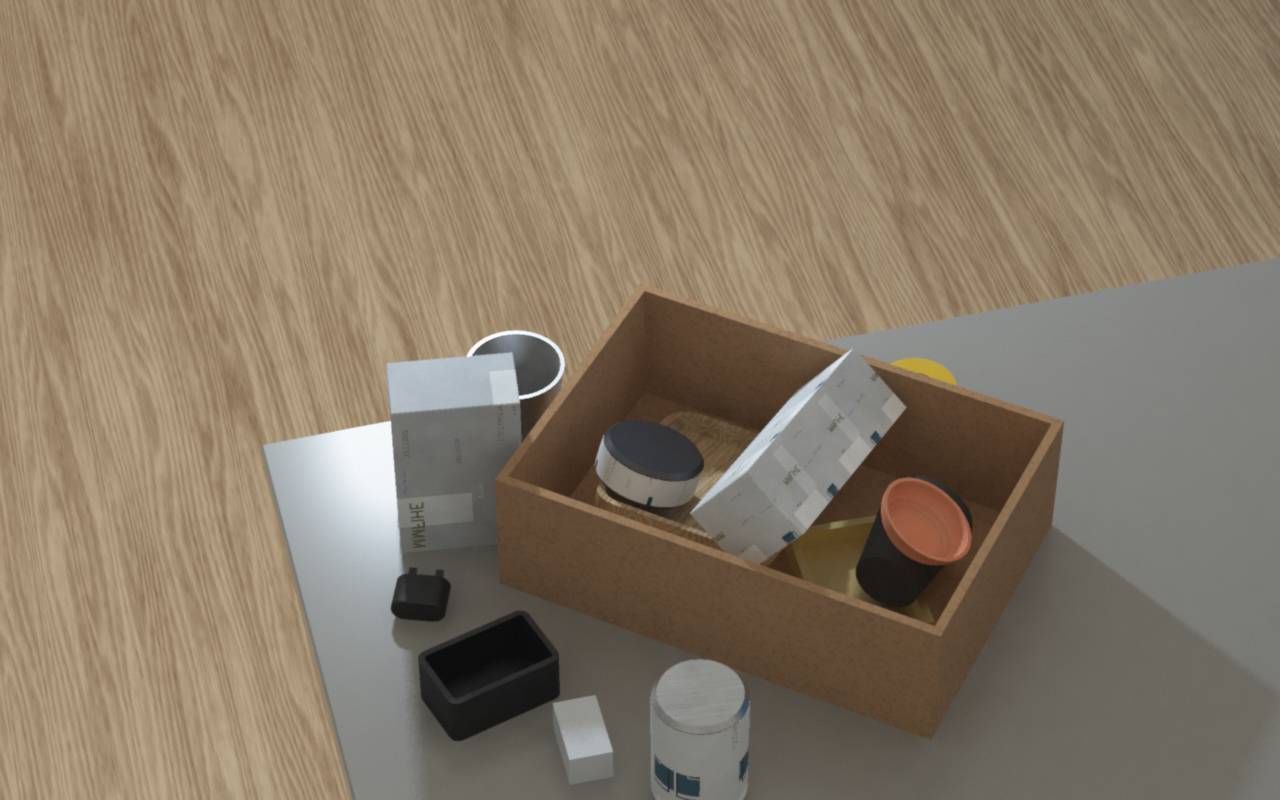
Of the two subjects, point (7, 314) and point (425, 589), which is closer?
point (425, 589)

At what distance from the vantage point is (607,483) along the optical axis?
2.642 m

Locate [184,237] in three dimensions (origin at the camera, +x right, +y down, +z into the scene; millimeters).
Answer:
(-613, -219, 4424)

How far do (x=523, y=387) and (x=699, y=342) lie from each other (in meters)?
0.155

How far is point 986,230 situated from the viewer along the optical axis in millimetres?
4429

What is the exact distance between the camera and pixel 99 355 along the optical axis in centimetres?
425.6

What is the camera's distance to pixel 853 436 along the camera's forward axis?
2625 mm

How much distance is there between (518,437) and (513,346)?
153mm

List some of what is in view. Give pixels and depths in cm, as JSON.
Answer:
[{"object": "box", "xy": [451, 446], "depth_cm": 262.6}]

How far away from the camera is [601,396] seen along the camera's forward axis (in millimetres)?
2740

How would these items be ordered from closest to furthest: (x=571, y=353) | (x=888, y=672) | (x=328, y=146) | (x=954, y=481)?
(x=888, y=672) → (x=954, y=481) → (x=571, y=353) → (x=328, y=146)

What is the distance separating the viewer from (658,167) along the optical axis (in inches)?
178.25

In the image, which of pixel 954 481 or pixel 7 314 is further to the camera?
pixel 7 314

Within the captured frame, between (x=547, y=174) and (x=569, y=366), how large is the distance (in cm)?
38.8

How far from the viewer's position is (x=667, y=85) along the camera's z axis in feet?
15.285

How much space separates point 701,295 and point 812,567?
1.678 m

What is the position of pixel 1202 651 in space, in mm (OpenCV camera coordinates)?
(449, 201, 2622)

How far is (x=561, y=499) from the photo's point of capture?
2579mm
